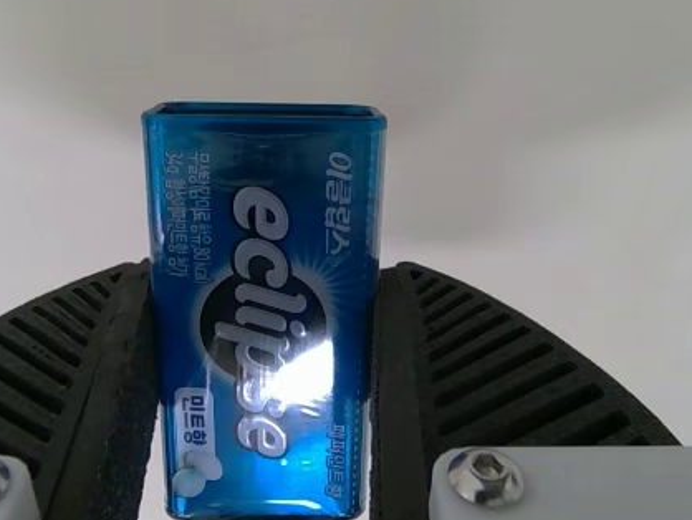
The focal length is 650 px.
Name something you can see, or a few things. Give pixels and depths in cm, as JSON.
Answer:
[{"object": "blue box", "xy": [264, 414], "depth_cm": 11.1}]

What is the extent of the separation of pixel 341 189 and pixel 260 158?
1.4 cm

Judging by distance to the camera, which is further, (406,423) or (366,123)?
(366,123)

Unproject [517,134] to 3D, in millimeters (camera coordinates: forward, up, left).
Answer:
(184, 35, -48)

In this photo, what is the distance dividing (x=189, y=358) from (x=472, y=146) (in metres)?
0.109

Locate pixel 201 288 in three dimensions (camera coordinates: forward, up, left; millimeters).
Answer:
(105, -5, 24)

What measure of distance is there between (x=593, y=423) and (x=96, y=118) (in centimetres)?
15.5

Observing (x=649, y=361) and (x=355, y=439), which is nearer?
(x=355, y=439)

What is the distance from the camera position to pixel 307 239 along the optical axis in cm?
10.4

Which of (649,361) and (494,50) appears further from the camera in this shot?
(649,361)

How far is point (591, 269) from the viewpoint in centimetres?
19.4

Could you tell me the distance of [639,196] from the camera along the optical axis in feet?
0.620

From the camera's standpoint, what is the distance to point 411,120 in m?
0.182

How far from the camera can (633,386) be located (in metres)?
0.205

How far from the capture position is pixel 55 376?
0.283 feet

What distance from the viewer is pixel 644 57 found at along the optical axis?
7.03 inches

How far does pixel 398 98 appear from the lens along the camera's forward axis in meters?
0.180

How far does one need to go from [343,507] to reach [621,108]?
0.133 metres
